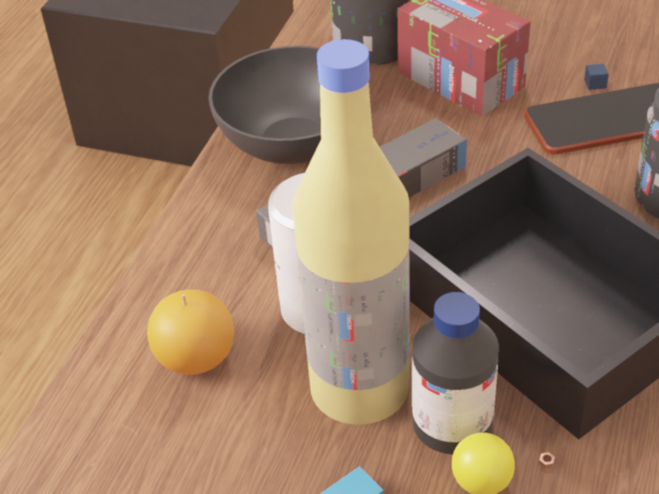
From where the camera stands, is the bottle at <453, 374> or the spot at <415, 308> closer? Tell me briefly.
The bottle at <453, 374>.
From where the camera stands, is the nut at <549, 457> or the spot at <60, 77> closer? Tell me briefly.
The nut at <549, 457>.
From where the camera stands, is the spot at <181, 144> or the spot at <539, 249> closer? Tell me briefly.
The spot at <539, 249>.
From where the camera stands, is the bin at <548, 284> or the spot at <43, 206> closer? Tell me briefly.
The bin at <548, 284>.
